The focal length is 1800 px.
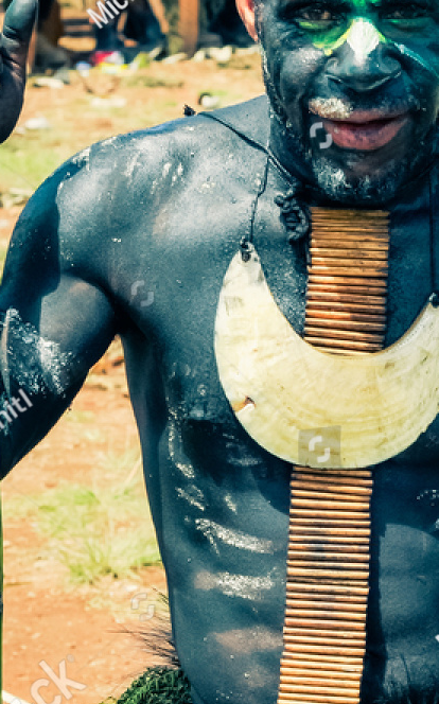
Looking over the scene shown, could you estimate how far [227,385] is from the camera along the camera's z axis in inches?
95.9

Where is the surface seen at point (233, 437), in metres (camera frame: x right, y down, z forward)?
(0.02, 0.12, 2.46)

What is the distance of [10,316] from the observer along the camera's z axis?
2486mm

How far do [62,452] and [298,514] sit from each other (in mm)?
4482

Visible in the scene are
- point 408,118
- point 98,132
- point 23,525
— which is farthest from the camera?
point 98,132

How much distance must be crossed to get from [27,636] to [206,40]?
27.0 feet

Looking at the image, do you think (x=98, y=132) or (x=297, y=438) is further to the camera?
(x=98, y=132)

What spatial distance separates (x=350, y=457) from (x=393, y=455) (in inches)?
2.4

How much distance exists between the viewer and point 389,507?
8.09ft

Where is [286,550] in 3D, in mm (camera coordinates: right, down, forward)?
(92, 272, 2460)

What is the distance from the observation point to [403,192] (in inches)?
97.4

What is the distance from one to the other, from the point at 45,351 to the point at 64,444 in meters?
4.49

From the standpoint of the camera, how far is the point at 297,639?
7.98ft

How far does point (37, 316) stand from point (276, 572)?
478mm

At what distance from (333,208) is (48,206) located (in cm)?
39

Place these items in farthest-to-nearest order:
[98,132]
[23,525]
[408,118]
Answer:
[98,132], [23,525], [408,118]

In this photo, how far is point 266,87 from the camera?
2406 mm

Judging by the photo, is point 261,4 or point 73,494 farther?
point 73,494

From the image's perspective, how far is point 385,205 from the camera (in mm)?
2455

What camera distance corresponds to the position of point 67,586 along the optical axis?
5.80m

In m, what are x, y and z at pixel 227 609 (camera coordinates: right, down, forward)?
(0.01, 0.36, 2.51)

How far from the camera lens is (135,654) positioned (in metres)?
5.16
